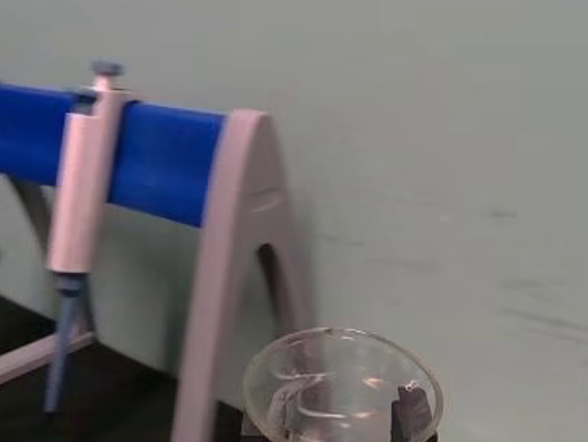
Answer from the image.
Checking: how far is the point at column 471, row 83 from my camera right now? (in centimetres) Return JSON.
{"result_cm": 37.3}
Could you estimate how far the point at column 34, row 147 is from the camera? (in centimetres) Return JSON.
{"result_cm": 47.6}
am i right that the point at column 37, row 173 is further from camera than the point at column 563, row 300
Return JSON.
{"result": true}
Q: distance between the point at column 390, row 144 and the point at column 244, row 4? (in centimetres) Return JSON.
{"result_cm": 15.3}
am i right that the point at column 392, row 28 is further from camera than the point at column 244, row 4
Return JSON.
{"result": false}
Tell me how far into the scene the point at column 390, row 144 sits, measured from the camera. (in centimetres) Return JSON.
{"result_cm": 41.5}
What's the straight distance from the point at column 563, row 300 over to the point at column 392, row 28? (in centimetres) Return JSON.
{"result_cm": 19.6}
